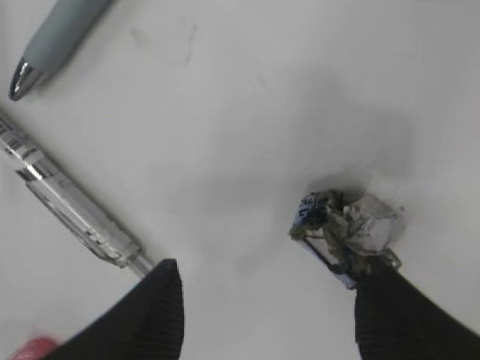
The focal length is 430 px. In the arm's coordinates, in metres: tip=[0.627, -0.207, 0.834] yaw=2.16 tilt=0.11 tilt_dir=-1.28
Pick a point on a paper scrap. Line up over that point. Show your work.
Paper scrap: at (348, 232)
Going straight down, the gripper lands at: (276, 202)
Gap right in the image ≈ 0.025 m
Gap up in the image ≈ -0.001 m
Image right, in the arm's axes = (cos(yaw), sin(yaw)) = (cos(2.16), sin(2.16)) = (-0.556, 0.831)
Image up, in the arm's axes = (-sin(yaw), cos(yaw)) = (-0.831, -0.556)
Move = gap right × image right + gap up × image up = 0.025 × (-0.556, 0.831) + (-0.001) × (-0.831, -0.556) = (-0.013, 0.021) m
New position = tip + move = (0.627, -0.207) + (-0.013, 0.021) = (0.614, -0.186) m
Distance to move = √((-0.013)² + 0.021²) = 0.025 m
Lined up before the move (within 0.02 m)? 0.025 ≥ 0.02, so no
